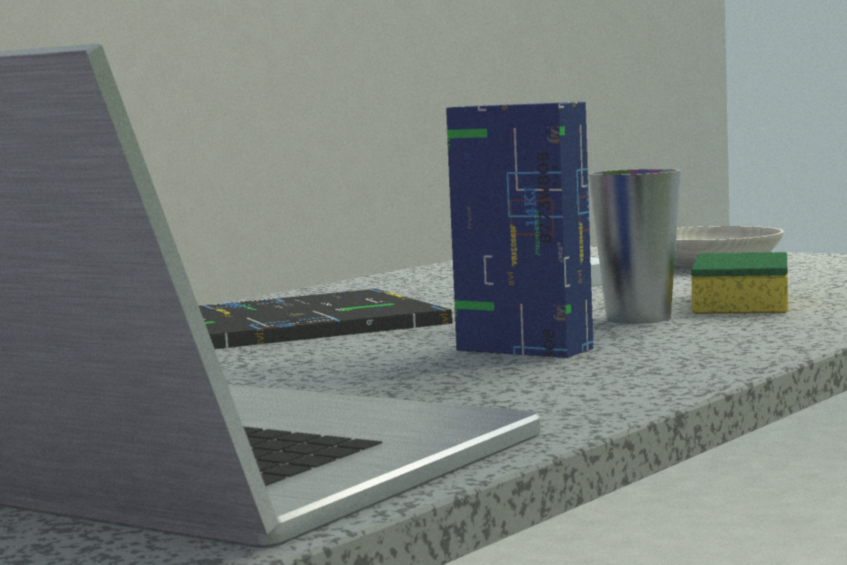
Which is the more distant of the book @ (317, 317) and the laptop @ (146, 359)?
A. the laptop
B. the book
B
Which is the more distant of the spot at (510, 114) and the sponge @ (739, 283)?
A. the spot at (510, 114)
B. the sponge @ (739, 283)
B
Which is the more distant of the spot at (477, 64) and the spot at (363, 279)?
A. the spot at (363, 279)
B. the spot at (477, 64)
B
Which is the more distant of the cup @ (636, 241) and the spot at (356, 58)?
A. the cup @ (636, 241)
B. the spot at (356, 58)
B
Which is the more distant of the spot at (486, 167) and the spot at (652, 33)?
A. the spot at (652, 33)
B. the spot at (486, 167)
A
